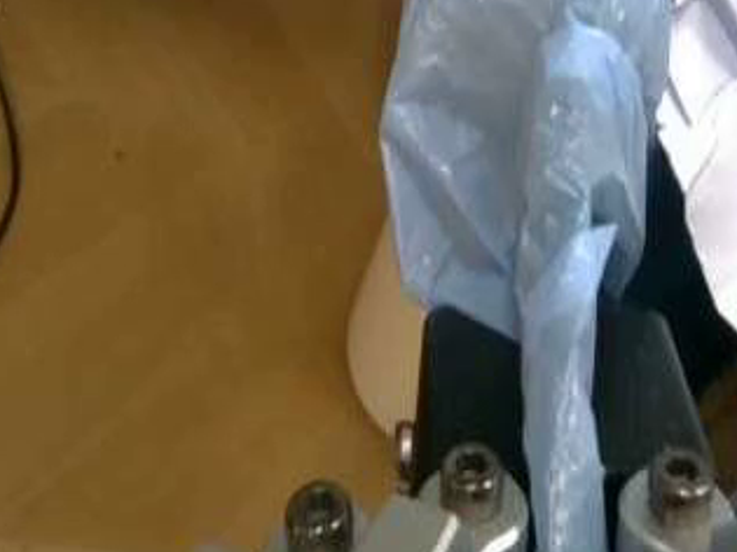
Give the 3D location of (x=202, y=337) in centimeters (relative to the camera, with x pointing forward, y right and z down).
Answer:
(89.3, -18.4, 5.3)

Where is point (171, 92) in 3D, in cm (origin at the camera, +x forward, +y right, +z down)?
(98.7, -24.0, -17.1)

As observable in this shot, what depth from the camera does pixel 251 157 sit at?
99.1 centimetres

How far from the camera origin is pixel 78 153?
92.1 cm

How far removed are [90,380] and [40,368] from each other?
4.7 centimetres

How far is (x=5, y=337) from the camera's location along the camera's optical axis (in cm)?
83.0

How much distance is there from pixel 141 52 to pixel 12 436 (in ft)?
1.263

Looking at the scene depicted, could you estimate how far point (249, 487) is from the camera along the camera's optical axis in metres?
0.852

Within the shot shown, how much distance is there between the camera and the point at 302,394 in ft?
2.972

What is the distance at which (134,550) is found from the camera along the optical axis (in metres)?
0.797

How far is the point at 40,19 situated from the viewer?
3.158 feet

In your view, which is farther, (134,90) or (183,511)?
(134,90)

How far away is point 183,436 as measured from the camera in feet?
2.787

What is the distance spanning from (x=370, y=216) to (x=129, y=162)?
0.292m

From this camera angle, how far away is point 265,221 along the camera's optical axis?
0.968 m

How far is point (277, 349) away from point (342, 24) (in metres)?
0.395

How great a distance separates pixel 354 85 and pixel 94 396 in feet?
1.530

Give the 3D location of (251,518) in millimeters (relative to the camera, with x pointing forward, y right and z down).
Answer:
(839, -123, 196)

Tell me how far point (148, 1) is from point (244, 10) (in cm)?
12.2
